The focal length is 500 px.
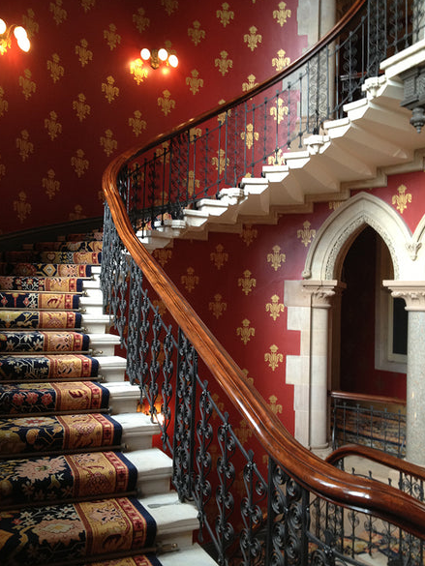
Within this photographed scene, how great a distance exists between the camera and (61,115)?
6313 mm

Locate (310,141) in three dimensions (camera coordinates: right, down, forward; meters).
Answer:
(0.90, -1.30, 4.58)

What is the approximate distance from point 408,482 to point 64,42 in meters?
6.43

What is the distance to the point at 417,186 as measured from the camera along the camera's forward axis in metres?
5.16

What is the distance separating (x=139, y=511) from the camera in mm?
2061

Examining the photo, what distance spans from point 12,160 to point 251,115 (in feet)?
10.8

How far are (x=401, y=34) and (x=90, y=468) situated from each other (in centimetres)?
886

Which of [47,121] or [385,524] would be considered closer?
[385,524]

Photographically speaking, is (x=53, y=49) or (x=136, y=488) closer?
(x=136, y=488)

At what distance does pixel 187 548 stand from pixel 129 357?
123 cm

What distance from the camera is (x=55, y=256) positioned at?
482 centimetres

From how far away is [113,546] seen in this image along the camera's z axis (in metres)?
1.89

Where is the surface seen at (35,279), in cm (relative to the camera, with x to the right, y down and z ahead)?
(-142, -3, 397)

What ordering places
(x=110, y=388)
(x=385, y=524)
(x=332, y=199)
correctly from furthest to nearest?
(x=332, y=199)
(x=385, y=524)
(x=110, y=388)

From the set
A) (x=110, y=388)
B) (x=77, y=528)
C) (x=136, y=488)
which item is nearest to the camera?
(x=77, y=528)

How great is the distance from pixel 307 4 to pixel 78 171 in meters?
3.69

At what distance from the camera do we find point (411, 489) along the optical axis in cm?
451

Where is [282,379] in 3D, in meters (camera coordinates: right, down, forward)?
(0.87, 1.21, 6.19)

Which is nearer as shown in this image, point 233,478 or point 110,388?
point 233,478

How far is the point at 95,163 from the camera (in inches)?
261

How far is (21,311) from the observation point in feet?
11.3

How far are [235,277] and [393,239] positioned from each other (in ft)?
6.58

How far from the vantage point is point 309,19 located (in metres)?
6.49
